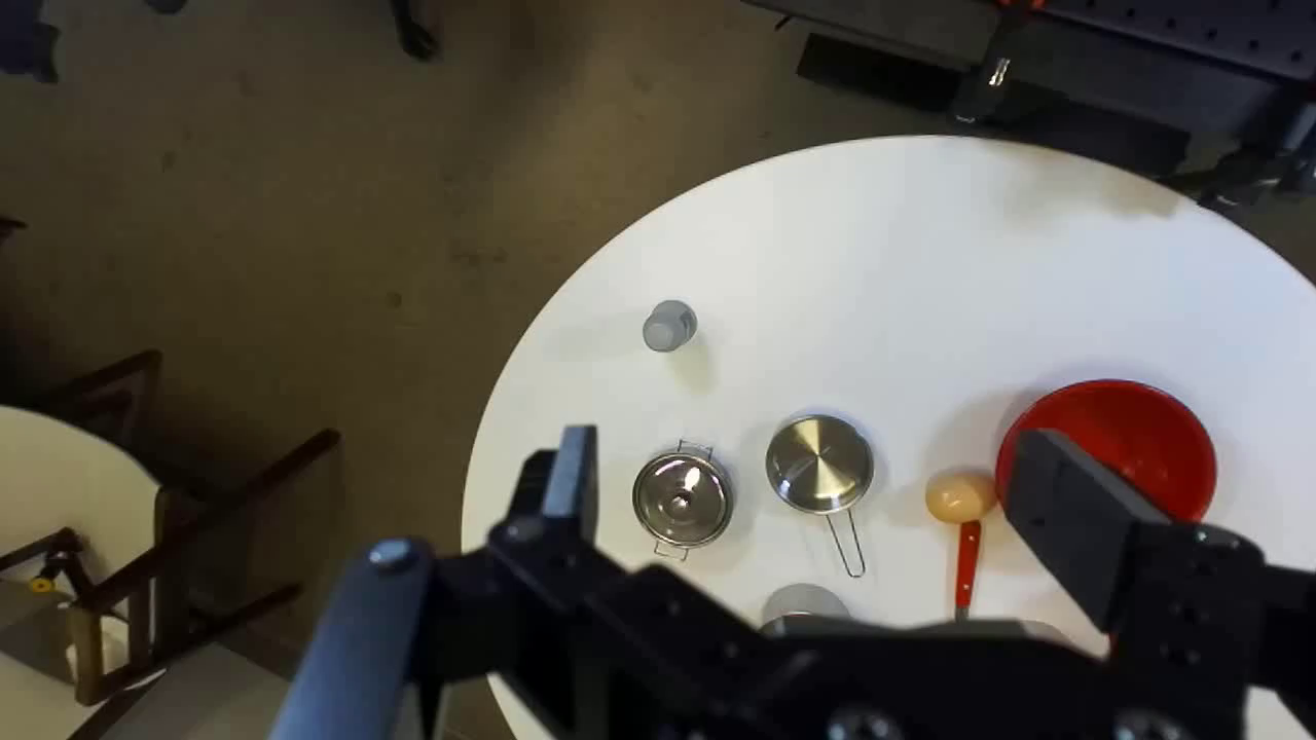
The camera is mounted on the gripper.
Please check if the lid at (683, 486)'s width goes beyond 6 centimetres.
yes
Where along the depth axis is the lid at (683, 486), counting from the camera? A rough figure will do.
Roughly 75 centimetres.
